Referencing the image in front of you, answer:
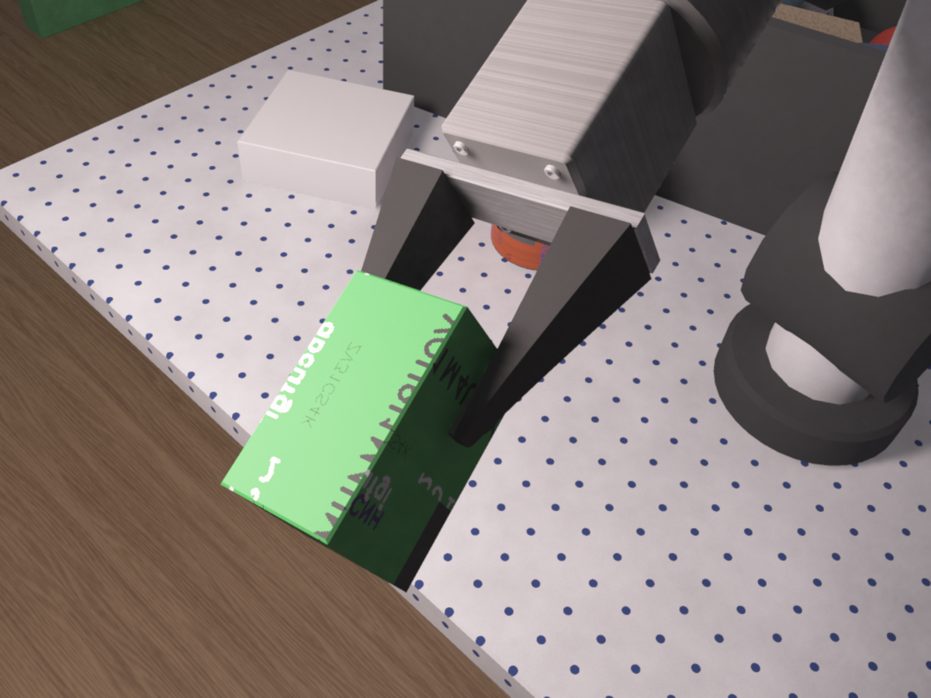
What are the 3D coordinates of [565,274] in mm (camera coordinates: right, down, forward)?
(28, -21, 254)

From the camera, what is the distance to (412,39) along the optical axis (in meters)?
0.778

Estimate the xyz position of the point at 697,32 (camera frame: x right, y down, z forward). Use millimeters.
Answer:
(70, -96, 275)

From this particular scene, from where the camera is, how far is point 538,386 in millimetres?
623

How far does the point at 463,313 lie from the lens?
24.5cm

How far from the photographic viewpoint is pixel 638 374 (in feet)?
2.088

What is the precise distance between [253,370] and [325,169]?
0.612 ft

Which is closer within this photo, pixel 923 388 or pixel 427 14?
pixel 923 388

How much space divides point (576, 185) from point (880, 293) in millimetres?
315

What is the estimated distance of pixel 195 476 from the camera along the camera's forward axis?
134.6 centimetres

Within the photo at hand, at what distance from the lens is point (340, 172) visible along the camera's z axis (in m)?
0.710

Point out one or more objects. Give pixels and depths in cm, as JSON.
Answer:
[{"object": "box", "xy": [372, 428], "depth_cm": 23.7}]

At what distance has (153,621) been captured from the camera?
1.197 metres

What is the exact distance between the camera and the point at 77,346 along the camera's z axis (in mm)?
1491

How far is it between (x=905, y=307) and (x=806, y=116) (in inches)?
8.53

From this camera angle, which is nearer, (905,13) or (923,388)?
(905,13)

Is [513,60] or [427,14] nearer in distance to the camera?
[513,60]

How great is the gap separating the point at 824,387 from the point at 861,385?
3.0 centimetres
